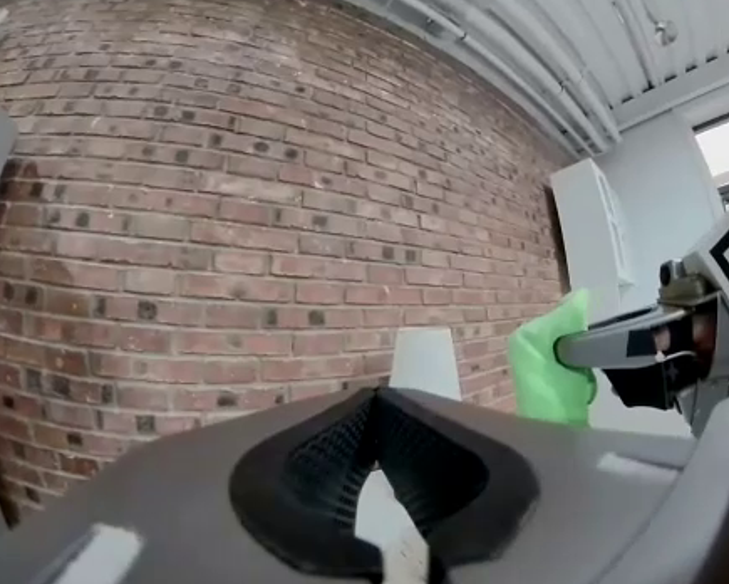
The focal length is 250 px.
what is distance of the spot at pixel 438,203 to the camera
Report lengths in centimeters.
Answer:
81.8 centimeters.
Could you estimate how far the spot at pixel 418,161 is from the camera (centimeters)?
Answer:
79.7 centimeters.
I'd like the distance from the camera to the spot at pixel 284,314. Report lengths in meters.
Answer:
0.562 meters.
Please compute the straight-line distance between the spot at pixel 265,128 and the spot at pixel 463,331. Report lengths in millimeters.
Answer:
855 millimeters.
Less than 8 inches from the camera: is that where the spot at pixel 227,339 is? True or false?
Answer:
False.
